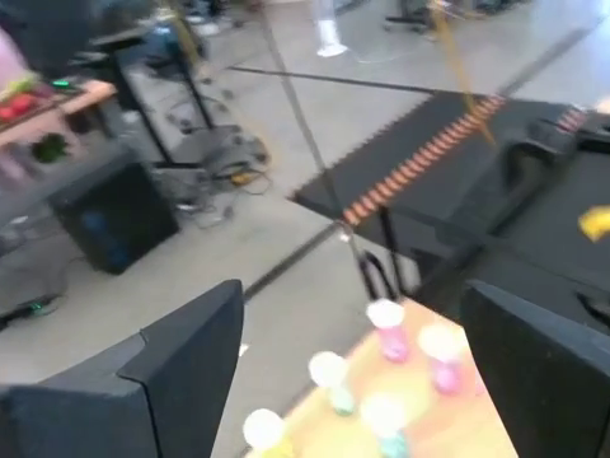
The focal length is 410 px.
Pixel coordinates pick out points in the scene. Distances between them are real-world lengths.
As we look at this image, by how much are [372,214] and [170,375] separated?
1.950 metres

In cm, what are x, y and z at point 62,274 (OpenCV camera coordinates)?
(-142.1, 26.5, 243.8)

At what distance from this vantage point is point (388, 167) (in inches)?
88.94

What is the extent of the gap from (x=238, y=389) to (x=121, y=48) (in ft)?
6.643

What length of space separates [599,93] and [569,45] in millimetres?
811

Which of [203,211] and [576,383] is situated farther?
[203,211]

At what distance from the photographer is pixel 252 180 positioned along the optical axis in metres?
2.621

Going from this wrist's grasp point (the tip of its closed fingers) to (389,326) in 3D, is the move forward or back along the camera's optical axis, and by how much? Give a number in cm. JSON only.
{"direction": "forward", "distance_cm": 24.6}

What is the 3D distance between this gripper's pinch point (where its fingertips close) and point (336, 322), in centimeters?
150.1

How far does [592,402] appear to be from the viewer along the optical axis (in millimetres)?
61

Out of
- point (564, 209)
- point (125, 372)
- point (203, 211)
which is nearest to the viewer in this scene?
point (125, 372)

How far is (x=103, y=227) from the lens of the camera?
2150mm

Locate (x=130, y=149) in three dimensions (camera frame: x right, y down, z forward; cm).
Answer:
(-91.9, -41.8, 218.9)

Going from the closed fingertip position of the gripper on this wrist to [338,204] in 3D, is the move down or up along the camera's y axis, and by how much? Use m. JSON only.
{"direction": "up", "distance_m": 0.148}

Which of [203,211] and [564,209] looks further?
[203,211]

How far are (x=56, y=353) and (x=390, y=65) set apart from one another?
122.65 inches

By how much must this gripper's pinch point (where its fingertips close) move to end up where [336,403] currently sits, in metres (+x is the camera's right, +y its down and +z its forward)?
(0.014, 0.133, 0.250)

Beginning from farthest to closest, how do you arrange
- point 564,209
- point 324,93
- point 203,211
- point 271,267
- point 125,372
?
point 324,93
point 203,211
point 271,267
point 564,209
point 125,372

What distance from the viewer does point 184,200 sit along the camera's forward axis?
2.560 metres

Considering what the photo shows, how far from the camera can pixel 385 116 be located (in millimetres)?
2761

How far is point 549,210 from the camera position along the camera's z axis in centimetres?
54.5

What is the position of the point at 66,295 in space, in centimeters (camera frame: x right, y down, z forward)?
(-129.8, 36.4, 226.0)

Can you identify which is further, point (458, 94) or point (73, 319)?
point (458, 94)

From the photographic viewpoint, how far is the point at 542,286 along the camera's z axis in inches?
18.02

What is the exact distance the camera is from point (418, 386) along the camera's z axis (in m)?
0.363

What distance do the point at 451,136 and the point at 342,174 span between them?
2.149ft

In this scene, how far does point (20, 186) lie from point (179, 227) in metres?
0.832
